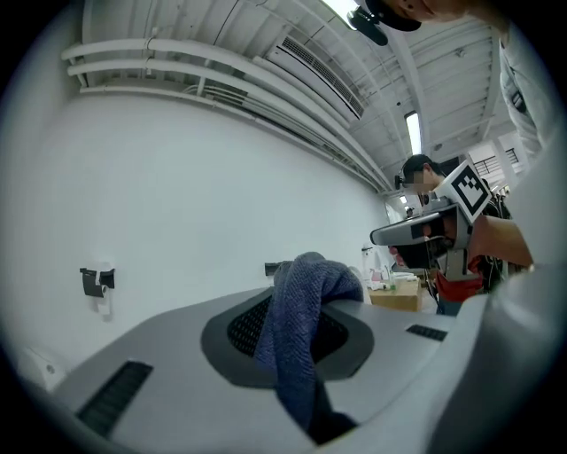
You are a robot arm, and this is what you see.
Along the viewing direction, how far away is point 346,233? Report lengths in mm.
1773 mm.
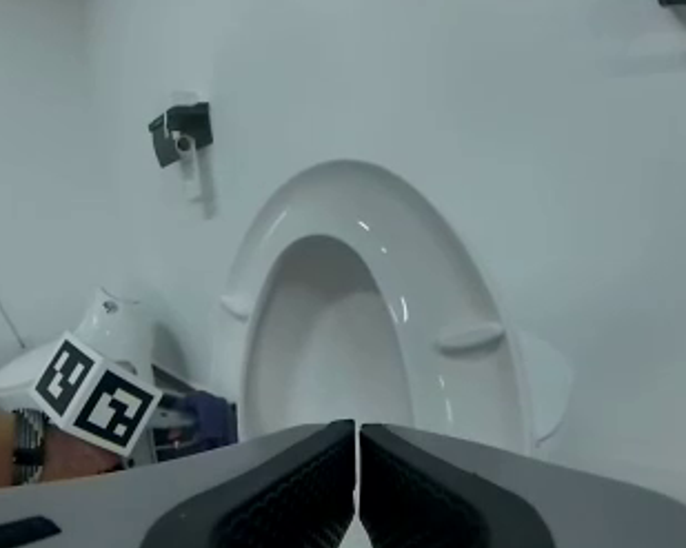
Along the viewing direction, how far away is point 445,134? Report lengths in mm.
470 mm.
